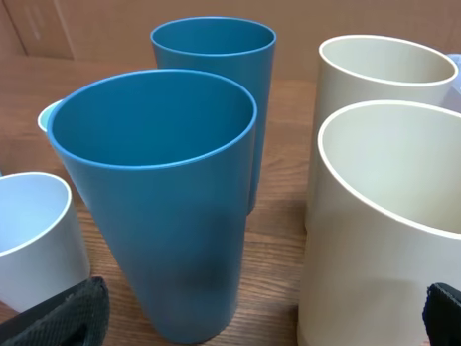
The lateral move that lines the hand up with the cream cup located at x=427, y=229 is 2 in right.
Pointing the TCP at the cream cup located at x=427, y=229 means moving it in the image up.
